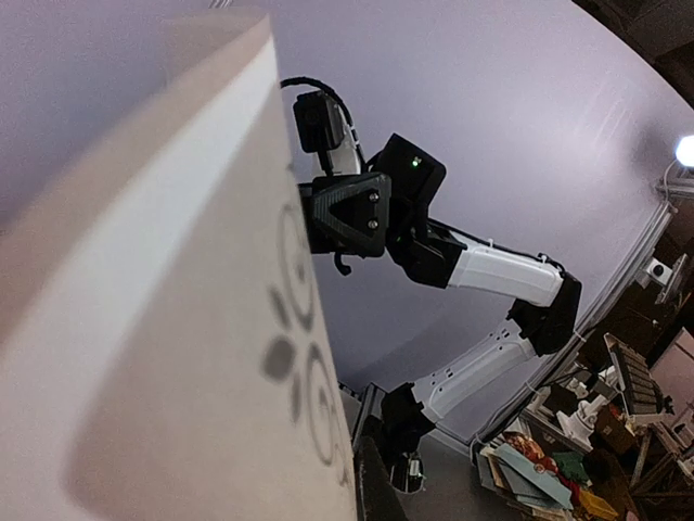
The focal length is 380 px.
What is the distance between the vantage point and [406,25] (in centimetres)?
64.4

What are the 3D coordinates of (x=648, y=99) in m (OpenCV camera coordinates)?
(0.622, -0.335, 0.571)

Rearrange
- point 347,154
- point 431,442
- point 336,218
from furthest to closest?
point 431,442 → point 347,154 → point 336,218

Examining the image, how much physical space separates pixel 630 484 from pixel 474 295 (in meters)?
3.398

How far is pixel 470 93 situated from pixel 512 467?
0.778 meters

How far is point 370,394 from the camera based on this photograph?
2.598 feet

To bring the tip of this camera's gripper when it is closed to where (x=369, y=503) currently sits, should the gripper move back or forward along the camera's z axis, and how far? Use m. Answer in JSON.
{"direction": "back", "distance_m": 0.031}

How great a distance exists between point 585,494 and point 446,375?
8.501 ft

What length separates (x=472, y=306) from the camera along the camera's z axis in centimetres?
74.4

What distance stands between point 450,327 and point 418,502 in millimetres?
354

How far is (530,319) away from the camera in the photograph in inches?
19.49

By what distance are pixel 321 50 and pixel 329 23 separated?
6.2 centimetres

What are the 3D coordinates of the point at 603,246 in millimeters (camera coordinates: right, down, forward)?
(519, -29, 661)

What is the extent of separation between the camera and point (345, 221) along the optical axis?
0.288 m

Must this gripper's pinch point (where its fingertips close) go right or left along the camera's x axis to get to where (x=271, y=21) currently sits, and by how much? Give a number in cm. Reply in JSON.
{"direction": "left", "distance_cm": 16.2}

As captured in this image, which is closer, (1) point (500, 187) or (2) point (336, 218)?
(2) point (336, 218)

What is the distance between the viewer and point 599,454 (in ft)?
8.282

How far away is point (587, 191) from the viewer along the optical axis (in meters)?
0.646

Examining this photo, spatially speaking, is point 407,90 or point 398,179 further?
point 407,90

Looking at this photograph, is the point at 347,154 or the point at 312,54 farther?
the point at 312,54

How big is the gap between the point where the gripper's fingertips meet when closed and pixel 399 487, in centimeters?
59.2

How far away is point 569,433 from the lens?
3.643 ft

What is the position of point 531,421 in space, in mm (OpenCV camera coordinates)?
(608, 530, 1094)

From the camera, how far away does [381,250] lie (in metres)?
0.307

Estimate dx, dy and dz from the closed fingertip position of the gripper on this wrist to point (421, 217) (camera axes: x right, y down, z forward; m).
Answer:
(0.076, -0.097, 0.303)

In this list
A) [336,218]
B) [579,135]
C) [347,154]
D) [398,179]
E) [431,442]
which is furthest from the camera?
[431,442]

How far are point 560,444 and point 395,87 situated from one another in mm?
1252
